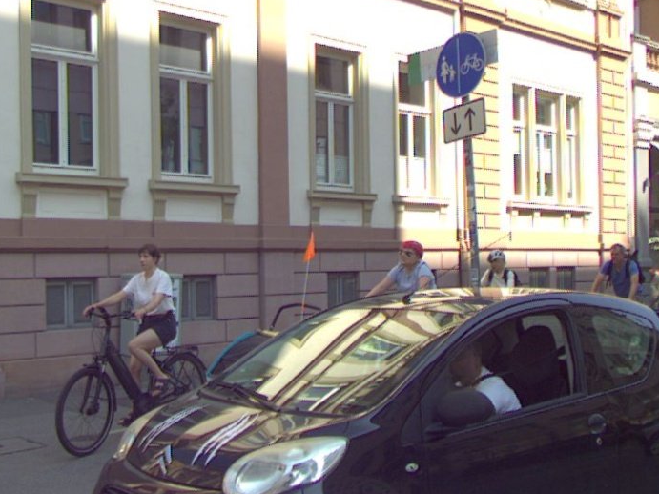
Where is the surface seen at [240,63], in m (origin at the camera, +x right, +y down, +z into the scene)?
(-1.27, -2.48, 13.30)

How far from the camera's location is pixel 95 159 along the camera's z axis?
457 inches

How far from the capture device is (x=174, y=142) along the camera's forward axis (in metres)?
12.7

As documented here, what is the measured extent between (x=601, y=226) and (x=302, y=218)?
29.7 feet

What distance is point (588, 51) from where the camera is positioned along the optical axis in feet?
68.0

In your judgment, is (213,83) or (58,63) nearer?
(58,63)

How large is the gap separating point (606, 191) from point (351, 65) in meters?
8.01

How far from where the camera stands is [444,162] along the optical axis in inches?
664

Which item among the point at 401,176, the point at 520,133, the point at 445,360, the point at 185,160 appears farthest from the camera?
the point at 520,133

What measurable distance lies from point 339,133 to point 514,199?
168 inches

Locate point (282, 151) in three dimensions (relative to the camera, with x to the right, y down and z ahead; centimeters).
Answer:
(-71, -134, 1378)

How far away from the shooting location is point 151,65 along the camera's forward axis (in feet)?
39.6

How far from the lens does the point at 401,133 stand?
16.0 meters

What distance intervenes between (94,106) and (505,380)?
8.22 m

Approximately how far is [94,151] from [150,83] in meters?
1.17

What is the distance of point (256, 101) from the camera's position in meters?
13.5

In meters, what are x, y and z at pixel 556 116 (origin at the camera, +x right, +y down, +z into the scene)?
(4.49, -2.53, 20.06)

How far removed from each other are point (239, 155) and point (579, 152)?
31.4 feet

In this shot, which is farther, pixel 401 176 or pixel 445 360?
pixel 401 176

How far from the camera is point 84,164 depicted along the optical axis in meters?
11.5

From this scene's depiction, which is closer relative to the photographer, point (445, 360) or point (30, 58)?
point (445, 360)

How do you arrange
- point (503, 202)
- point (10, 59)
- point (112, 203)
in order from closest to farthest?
point (10, 59), point (112, 203), point (503, 202)

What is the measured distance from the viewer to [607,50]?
21.3 m
